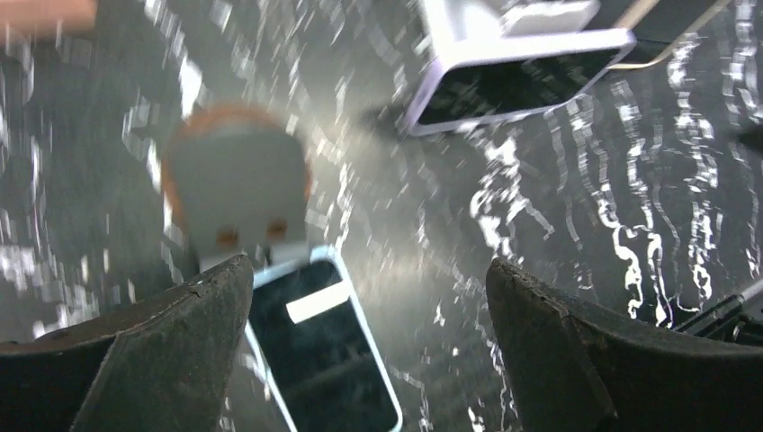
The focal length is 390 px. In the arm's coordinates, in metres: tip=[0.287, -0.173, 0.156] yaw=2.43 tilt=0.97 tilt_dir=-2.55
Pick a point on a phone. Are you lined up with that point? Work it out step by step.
Phone: pixel (309, 333)
Going straight down, the gripper lands at: (305, 252)
Offset right in the picture ≈ 0.004 m
Offset up in the picture ≈ -0.056 m
Picture right, in the arm's axes = (cos(yaw), sin(yaw)) = (cos(2.43), sin(2.43)) = (-0.757, 0.653)
Picture up, in the arm's axes = (-sin(yaw), cos(yaw)) = (-0.653, -0.757)
Move = offset right * picture right + offset up * picture up = 0.004 * (-0.757, 0.653) + (-0.056) * (-0.653, -0.757) = (0.034, 0.045) m
New position = tip + move = (0.287, -0.173) + (0.034, 0.045) = (0.321, -0.128) m
Distance to move = sqrt(0.034^2 + 0.045^2) = 0.056 m
Lined up (within 0.02 m)? 0.056 >= 0.02, so no
